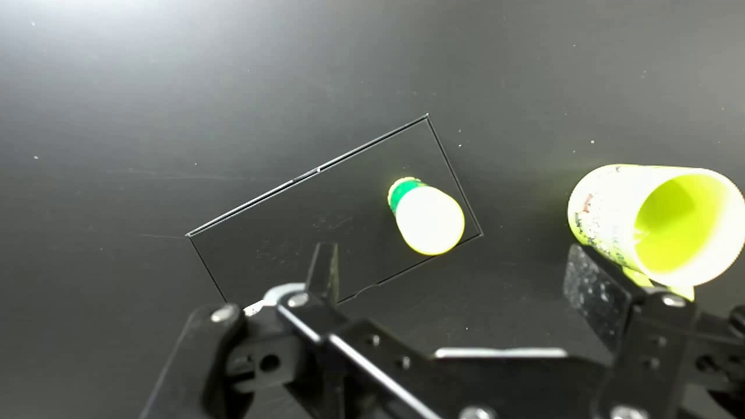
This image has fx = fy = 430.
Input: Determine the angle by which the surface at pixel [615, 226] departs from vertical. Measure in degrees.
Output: about 0 degrees
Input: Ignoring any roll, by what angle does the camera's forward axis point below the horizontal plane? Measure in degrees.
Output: about 81 degrees
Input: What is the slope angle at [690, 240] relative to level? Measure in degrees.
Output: about 88 degrees
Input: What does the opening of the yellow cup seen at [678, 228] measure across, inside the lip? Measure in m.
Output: about 0.081m
